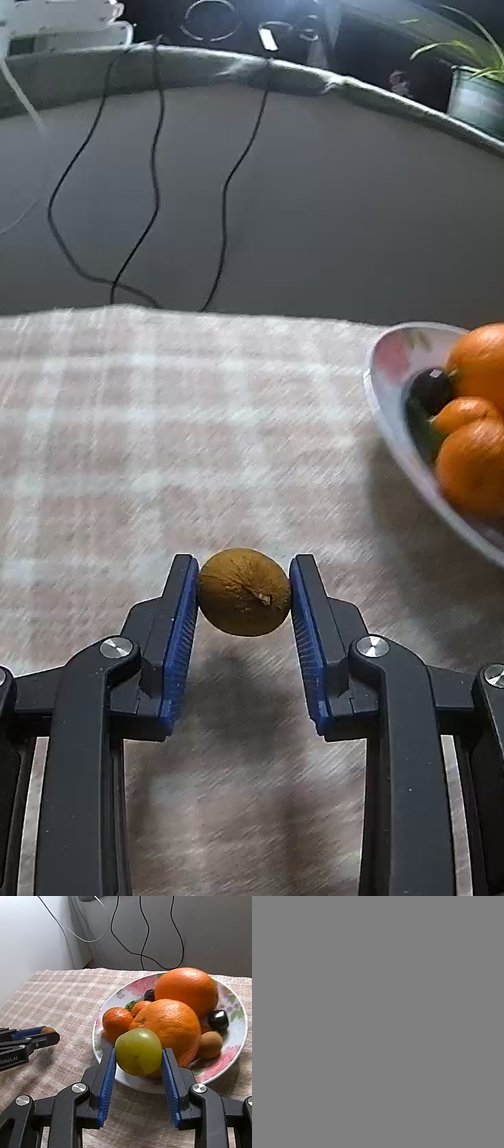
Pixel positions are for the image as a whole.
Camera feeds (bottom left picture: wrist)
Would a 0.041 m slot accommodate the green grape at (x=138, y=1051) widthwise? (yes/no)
yes
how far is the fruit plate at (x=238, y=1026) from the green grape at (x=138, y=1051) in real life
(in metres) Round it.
0.13 m
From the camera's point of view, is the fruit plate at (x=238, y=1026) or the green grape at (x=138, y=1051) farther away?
the fruit plate
